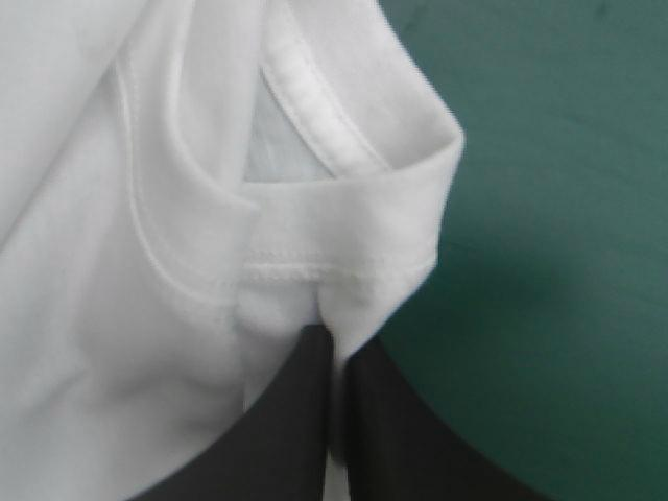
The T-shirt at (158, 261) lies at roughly 0.108 m from the camera.
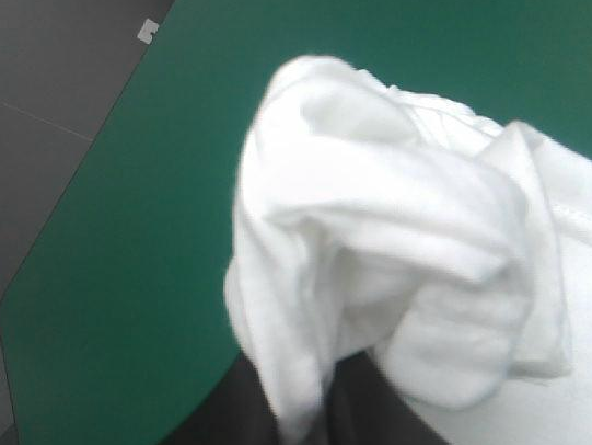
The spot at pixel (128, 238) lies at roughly 0.520 m from the camera.
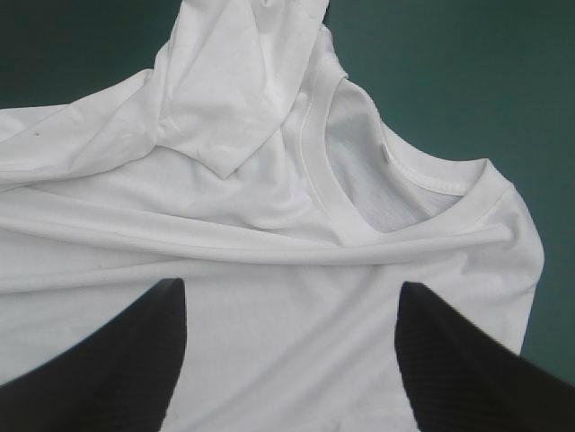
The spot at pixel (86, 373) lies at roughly 0.074 m from the camera.
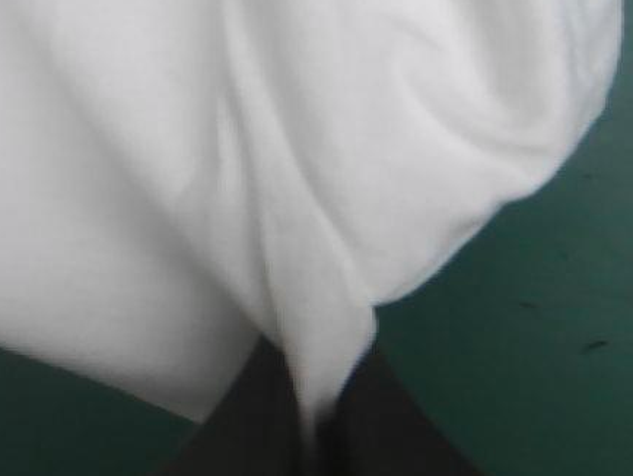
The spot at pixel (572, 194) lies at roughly 0.164 m from the camera.
